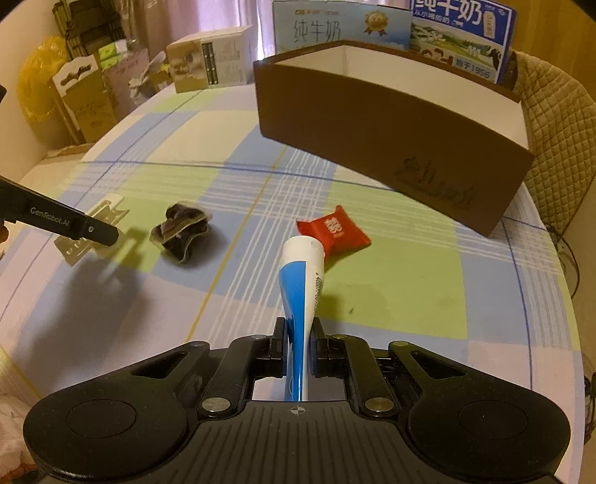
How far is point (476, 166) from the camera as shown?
0.708 ft

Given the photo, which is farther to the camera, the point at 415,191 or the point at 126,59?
the point at 126,59

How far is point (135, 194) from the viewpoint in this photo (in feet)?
1.043

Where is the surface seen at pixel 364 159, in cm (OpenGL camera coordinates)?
(7.7, 11.5, -30.2)

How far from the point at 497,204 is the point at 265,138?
0.315m

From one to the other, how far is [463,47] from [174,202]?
1.929 ft

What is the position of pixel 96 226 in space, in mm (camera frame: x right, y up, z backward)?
(-181, 29, -202)

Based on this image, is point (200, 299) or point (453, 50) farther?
point (453, 50)

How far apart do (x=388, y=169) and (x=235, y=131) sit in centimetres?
24.5

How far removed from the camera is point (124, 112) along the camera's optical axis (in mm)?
913

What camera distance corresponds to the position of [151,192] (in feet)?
1.042

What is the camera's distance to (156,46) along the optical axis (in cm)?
118.3

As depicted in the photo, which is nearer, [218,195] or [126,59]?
[218,195]

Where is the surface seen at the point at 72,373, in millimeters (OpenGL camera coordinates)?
(-202, -103, -173)

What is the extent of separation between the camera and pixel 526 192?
309mm

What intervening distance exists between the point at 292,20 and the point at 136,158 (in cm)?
39.0

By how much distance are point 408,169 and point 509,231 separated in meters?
0.151

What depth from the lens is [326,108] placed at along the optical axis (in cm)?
28.2

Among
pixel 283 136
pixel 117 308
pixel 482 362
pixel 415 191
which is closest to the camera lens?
pixel 482 362

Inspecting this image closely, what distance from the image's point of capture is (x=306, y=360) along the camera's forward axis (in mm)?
109

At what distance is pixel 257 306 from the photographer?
0.732 feet

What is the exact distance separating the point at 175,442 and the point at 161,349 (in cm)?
18.4

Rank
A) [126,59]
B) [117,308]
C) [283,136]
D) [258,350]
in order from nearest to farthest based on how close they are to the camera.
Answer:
[258,350] → [117,308] → [283,136] → [126,59]
